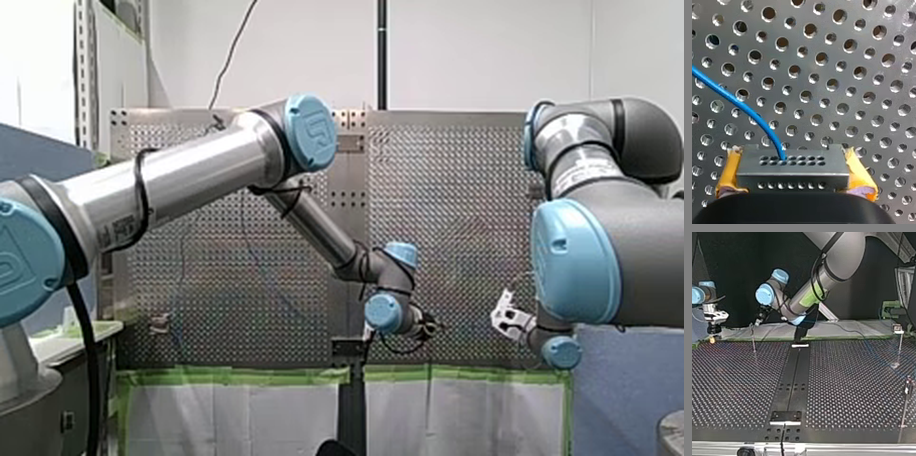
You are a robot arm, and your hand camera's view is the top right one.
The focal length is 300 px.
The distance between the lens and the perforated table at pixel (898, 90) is 22.0 centimeters.
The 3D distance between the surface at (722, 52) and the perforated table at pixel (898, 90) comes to 12.4 centimeters.
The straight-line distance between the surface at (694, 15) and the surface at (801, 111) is 9.6 centimeters.
